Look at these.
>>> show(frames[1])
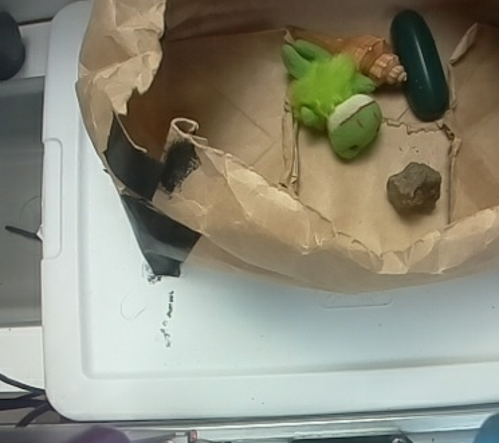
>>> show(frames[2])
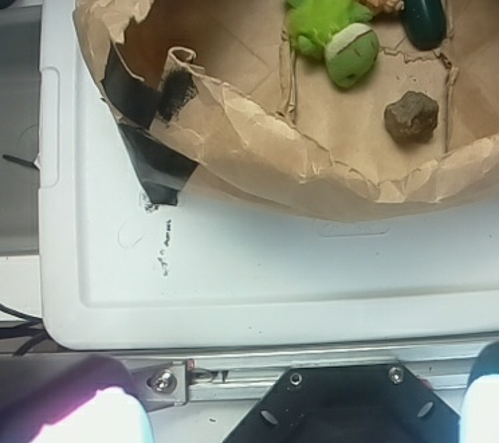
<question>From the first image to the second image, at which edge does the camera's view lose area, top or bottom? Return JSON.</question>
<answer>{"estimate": "top"}</answer>
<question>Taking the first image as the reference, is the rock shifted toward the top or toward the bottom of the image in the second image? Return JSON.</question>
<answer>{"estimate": "toward the top"}</answer>
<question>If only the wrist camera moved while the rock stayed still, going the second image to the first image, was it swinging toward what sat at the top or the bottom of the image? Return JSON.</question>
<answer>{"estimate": "the top"}</answer>
